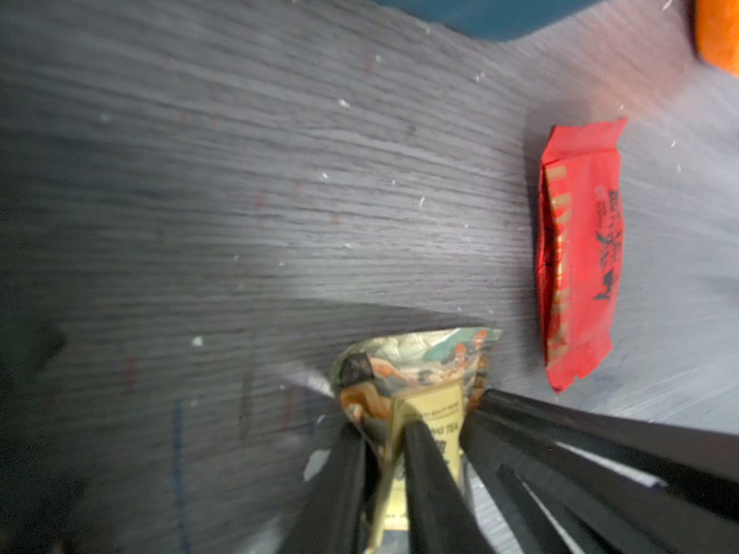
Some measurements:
Looking at this photo, would you say the spot at [265, 456] is nearer to the camera than the spot at [647, 94]? (yes/no)
Yes.
Looking at this photo, would you say the spot at [628, 389] is nearer to the camera than the spot at [429, 205]? (yes/no)
No.
Looking at this photo, would you say the spot at [236, 512] is nearer to the camera than the spot at [488, 159]? (yes/no)
Yes.
So how far away from us is the spot at [691, 330] in this picture? Write numbers in words.
Two hundred thirty-nine millimetres.
